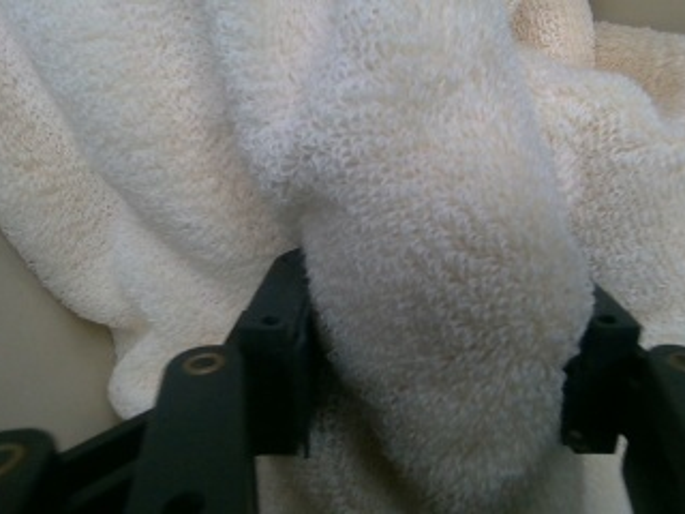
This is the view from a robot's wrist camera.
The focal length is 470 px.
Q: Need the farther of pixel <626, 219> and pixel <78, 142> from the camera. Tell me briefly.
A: Farther: pixel <78, 142>
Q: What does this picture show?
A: The black jaws of a gripper are closed around a fold of a cream-coloured towel.
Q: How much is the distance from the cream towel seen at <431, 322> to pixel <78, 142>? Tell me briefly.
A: They're about 0.109 metres apart.
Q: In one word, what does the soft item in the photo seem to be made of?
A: Fabric
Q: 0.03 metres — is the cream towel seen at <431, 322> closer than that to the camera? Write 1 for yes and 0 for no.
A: 0
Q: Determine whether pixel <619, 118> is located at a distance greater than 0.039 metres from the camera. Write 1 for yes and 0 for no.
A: 1
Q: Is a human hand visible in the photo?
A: No, there is no human hand in view.
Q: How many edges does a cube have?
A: Twelve edges
